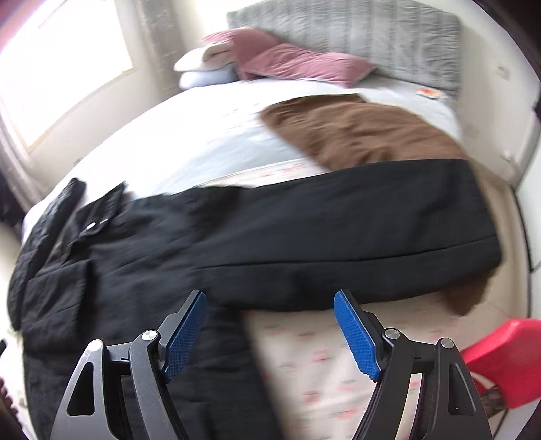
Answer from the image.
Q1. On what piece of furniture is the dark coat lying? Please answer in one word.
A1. Bed

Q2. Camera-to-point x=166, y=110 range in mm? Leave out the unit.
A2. 859

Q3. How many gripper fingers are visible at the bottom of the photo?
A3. Two gripper fingers

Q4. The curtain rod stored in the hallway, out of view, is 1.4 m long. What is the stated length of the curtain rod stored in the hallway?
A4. The curtain rod is stated to be 1.4 m long.

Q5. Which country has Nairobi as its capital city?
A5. Kenya

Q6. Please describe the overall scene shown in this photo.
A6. The photo shows a bed with a dark coat spread across it and a brown garment lying partly beneath the coat's sleeve. Pillows and a grey headboard are visible at the far end, and a bright window is on the left. Two black and blue gripper fingers extend into view from the bottom edge.

